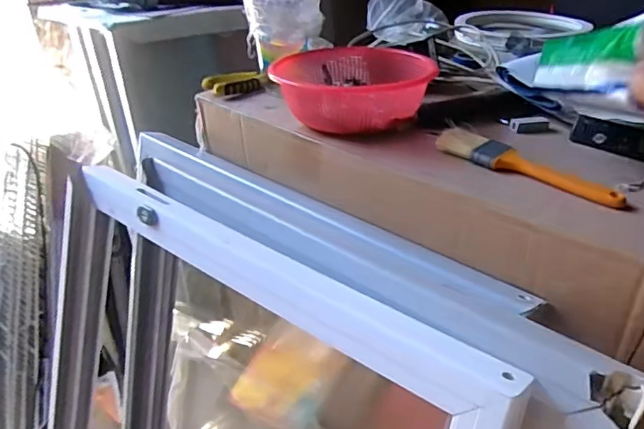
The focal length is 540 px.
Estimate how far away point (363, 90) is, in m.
0.594
